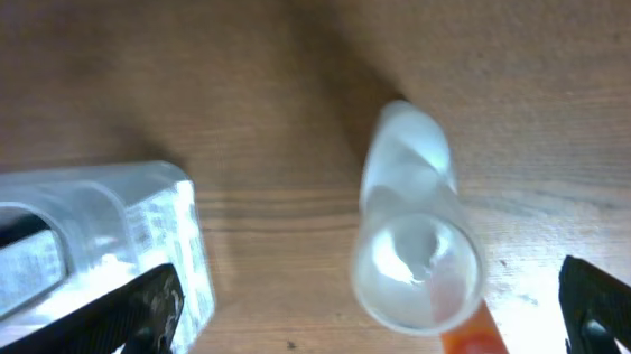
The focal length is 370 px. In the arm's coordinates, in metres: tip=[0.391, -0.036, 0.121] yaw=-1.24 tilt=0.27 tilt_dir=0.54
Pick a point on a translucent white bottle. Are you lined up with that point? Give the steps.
Translucent white bottle: at (419, 266)
Going straight down, the gripper lands at: (368, 173)
Error right in the picture: about 0.017 m
Error up in the picture: about 0.008 m, ignoring height (the point only appears below the landing spot because of the viewpoint)
Picture right, in the arm's axes = (cos(yaw), sin(yaw)) = (cos(-1.24), sin(-1.24)) = (0.325, -0.946)
Picture up, in the arm's axes = (-sin(yaw), cos(yaw)) = (0.946, 0.325)
Move = error right * picture right + error up * picture up = 0.017 * (0.325, -0.946) + 0.008 * (0.946, 0.325) = (0.013, -0.013) m
Target = tip + move = (0.391, -0.036) + (0.013, -0.013) = (0.404, -0.049) m
Length of the move = sqrt(0.013^2 + (-0.013)^2) = 0.018 m
Lined up (within 0.02 m)? 0.018 < 0.02, so yes
